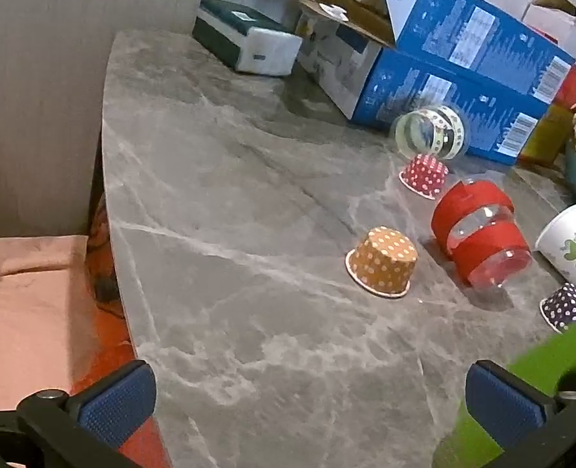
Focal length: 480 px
**Question:** From where this photo was taken, how far away is the tape roll near 430,128?
**Answer:** approx. 510 mm

**Question:** Can you estimate how far the red dotted cup near 425,173 is from the surface at 203,317?
**Answer:** approx. 299 mm

**Question:** distance camera the red dotted cup near 425,173
**Answer:** approx. 466 mm

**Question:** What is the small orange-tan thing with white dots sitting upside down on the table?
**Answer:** a paper baking cup

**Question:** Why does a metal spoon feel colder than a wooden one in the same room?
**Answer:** Metal conducts heat away from your hand faster than wood does.

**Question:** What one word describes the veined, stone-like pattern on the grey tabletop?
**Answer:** marbled

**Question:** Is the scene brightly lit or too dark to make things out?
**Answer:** brightly lit

